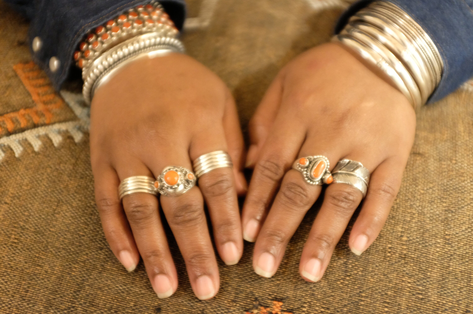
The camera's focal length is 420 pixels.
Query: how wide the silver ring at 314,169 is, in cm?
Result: 2.3 centimetres
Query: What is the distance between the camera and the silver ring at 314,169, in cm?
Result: 23.1 centimetres
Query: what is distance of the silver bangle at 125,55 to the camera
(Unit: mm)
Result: 267 millimetres
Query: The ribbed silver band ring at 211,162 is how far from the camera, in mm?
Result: 236 millimetres
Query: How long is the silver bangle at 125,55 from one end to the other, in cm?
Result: 6.4 centimetres
